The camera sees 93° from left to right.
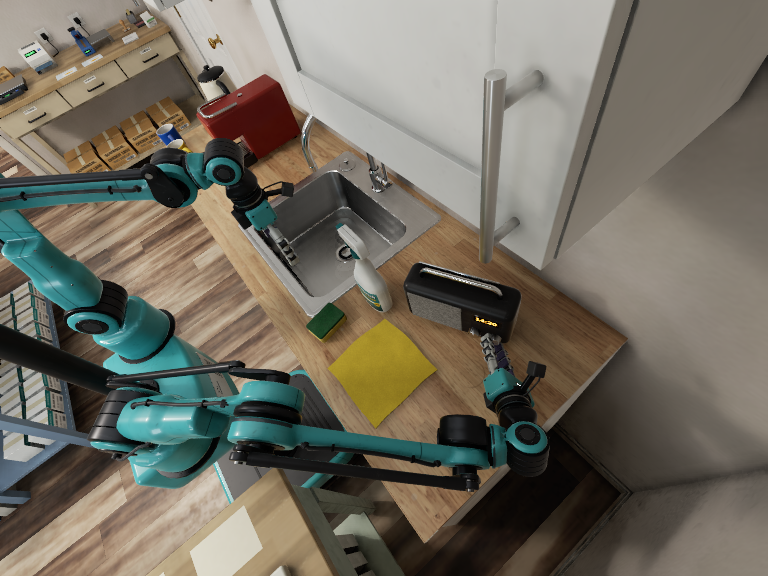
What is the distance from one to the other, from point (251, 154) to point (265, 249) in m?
0.486

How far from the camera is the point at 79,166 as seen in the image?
302.4 centimetres

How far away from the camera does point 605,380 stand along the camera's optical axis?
1.008 metres

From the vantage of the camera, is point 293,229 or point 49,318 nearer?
point 293,229

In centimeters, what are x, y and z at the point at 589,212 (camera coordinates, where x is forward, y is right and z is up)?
(32.5, 18.4, 6.8)

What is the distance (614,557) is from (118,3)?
4.617 m

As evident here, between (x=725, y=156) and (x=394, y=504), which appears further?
(x=394, y=504)

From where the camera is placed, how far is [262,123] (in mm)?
1392

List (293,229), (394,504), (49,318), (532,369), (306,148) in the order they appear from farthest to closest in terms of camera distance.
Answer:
1. (49,318)
2. (394,504)
3. (293,229)
4. (306,148)
5. (532,369)

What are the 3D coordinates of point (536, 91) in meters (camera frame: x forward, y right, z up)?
(0.228, 0.096, 0.124)

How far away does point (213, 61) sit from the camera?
2.511 meters

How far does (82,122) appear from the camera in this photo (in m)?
3.279

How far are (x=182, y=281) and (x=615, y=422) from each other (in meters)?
2.557

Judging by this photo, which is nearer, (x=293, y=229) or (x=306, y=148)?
(x=306, y=148)

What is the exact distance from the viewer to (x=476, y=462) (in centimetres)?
56.5

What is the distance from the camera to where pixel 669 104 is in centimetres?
28.5

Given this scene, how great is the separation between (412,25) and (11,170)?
5558 mm

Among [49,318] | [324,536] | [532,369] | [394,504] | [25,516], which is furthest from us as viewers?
[49,318]

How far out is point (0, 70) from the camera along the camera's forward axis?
2.707 m

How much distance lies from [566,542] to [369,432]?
1.087 metres

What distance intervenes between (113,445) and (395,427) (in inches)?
21.15

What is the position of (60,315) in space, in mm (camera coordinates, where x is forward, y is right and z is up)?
(2557, -2284, -194)

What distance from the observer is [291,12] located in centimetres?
43.5
